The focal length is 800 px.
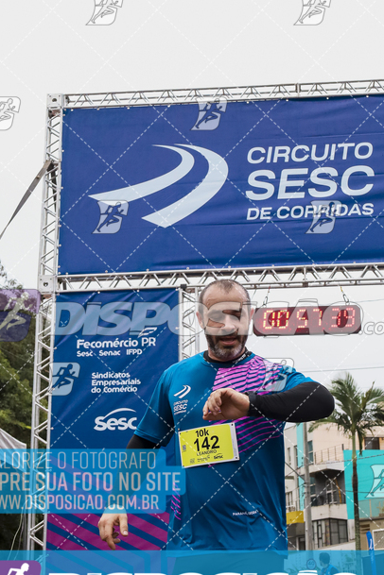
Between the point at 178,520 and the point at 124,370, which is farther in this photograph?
the point at 124,370

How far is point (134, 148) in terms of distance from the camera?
1000 cm

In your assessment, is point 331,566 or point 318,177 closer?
point 318,177

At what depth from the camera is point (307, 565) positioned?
37.8ft

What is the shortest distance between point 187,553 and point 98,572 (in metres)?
6.02

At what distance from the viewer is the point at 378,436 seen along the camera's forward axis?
46.8 m

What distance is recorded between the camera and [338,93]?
9818 millimetres

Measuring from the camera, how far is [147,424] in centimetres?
367

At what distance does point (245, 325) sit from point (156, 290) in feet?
19.8

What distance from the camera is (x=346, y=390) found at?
113 feet

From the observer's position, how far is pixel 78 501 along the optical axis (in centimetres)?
904

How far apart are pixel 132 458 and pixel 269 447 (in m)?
0.67

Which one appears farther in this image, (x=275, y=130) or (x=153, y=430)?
(x=275, y=130)

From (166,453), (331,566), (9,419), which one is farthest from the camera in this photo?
(9,419)

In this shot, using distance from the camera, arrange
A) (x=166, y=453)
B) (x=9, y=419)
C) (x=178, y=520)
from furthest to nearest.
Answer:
(x=9, y=419) > (x=166, y=453) > (x=178, y=520)

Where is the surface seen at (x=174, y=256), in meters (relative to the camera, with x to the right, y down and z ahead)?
(-0.21, -0.38, 9.61)

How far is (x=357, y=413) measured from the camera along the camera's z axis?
34878mm

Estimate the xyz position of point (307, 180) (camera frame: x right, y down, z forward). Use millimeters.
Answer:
(1415, -1304, 9631)

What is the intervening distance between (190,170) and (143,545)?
4.41 meters

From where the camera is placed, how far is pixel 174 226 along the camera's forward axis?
31.8ft

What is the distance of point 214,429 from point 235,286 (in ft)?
2.04

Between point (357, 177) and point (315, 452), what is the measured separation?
5658 cm

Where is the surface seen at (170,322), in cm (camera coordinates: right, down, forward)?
(-25, 41, 943)
